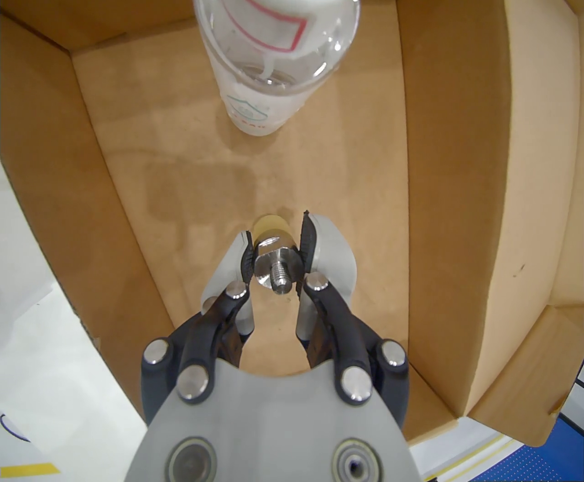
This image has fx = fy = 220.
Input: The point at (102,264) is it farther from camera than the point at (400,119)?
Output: No
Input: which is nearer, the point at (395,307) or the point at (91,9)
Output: The point at (91,9)
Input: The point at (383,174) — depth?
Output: Approximately 6.2 inches
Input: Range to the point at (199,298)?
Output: Approximately 6.5 inches
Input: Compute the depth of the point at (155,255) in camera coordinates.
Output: Approximately 6.0 inches
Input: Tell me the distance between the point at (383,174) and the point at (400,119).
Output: Approximately 1.5 inches
